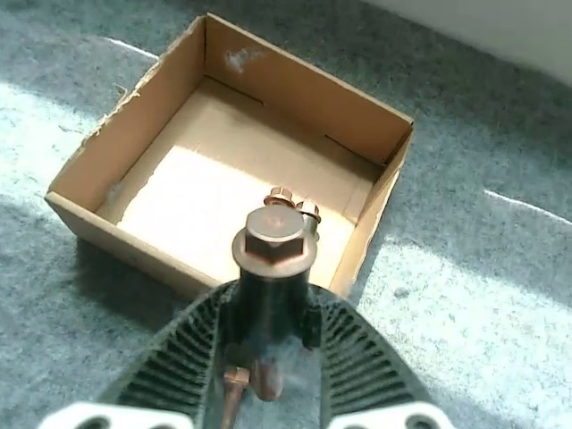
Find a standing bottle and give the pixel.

I don't see the standing bottle anywhere in the frame.

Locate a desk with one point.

There isn't a desk in this view.

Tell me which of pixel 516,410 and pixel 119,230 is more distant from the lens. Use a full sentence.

Between pixel 516,410 and pixel 119,230, the more distant from the lens is pixel 516,410.

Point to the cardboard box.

295,89

